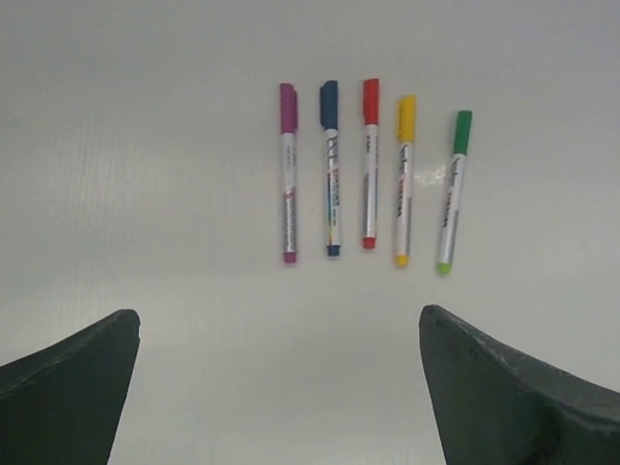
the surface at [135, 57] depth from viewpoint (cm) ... 36.2
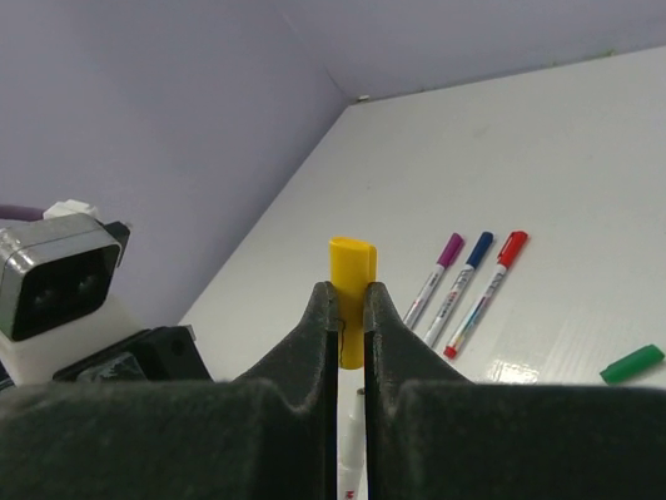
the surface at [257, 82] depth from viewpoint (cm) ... 86.7
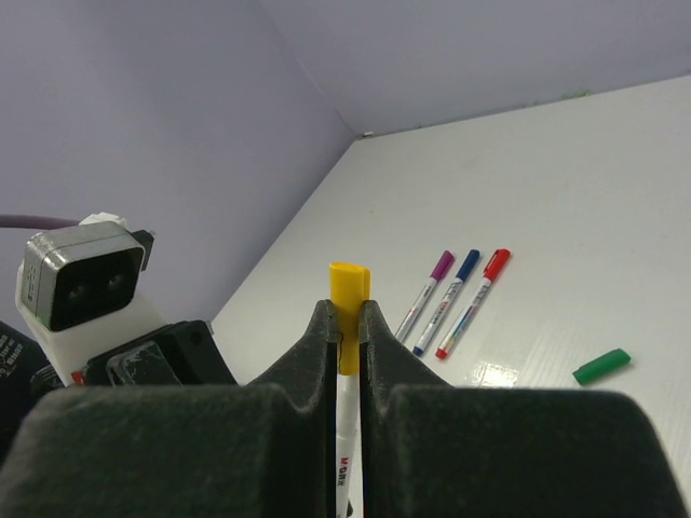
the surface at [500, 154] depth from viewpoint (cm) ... 59.6
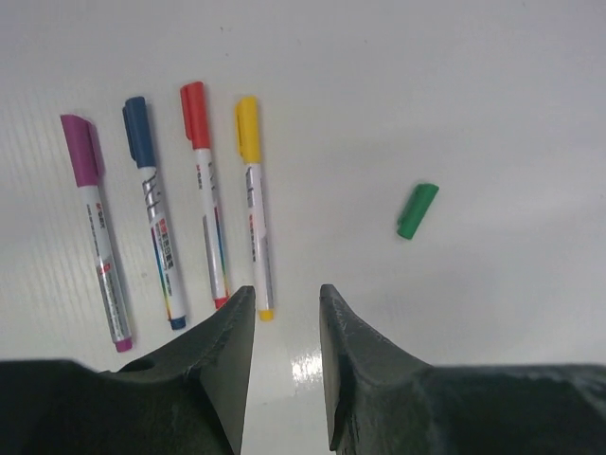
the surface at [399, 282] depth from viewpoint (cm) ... 26.0
